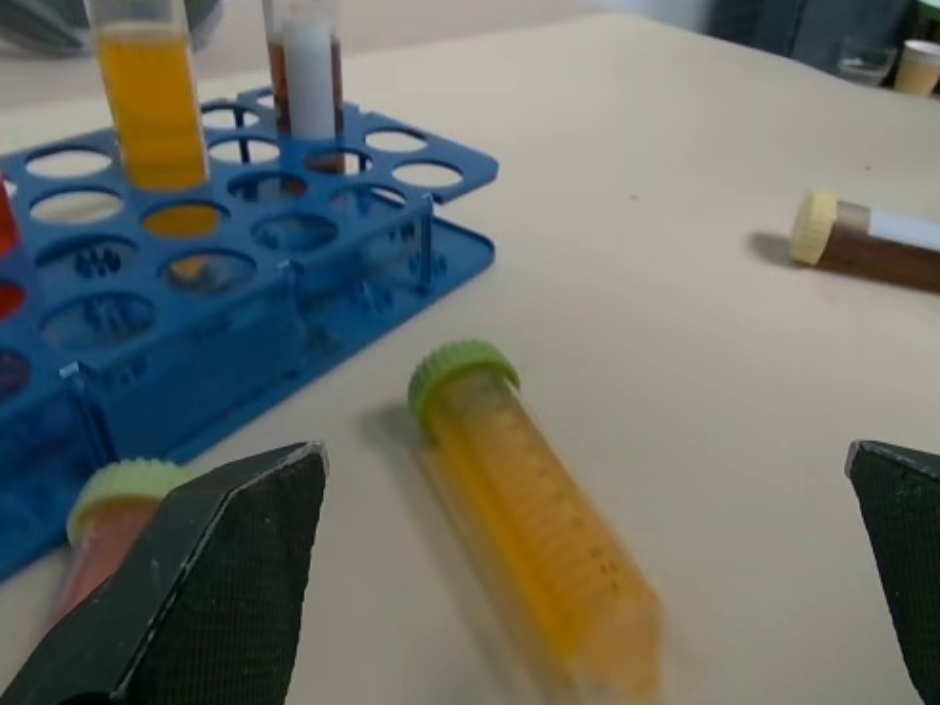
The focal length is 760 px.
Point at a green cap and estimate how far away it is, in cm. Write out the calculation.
Location: (452, 361)
Endpoints: (409, 398), (503, 355)
Size in pixels = sqrt((503 - 409)^2 + (398 - 355)^2) = 103 px
True size: about 3.2 cm
Depth = focal length * true size / size in pixels = 760 * 3.2 / 103 = 23.6 cm
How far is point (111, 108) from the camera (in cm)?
24.7
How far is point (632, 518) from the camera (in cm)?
20.7
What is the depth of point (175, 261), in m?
0.230
